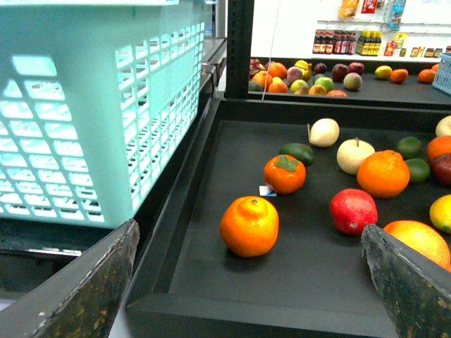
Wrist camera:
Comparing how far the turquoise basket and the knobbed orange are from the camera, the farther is the knobbed orange.
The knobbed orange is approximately 0.094 m in width.
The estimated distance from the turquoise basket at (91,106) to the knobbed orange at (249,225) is 0.290 m.
